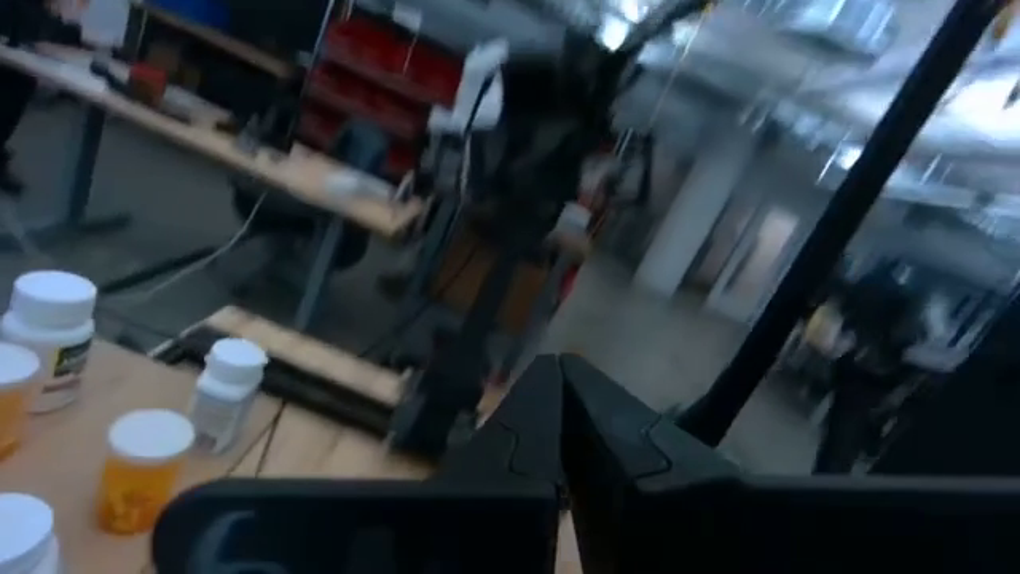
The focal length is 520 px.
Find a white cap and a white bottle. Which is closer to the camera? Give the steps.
White cap: at (150, 437), depth: about 31.1 cm
White bottle: at (235, 359), depth: about 38.8 cm
Comparison: 31.1 < 38.8
Closer to the camera: white cap
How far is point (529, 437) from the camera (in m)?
0.069
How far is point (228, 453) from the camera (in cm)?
41.2
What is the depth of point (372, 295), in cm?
336.4
